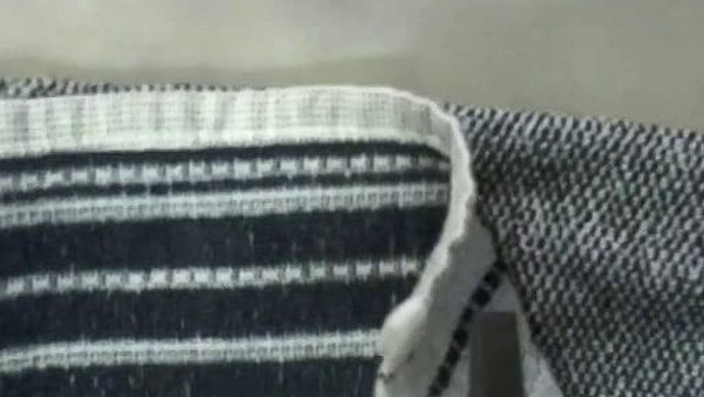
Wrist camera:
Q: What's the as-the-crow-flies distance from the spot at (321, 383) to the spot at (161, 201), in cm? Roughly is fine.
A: Straight line: 7cm.
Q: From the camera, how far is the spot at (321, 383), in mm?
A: About 274mm from the camera.
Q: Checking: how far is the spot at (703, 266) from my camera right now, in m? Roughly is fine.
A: Maybe 0.25m.
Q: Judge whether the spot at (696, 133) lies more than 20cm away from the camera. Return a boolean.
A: True
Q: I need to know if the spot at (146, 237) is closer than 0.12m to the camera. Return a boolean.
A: False
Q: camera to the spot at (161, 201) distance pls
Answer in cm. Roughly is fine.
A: Around 28cm.
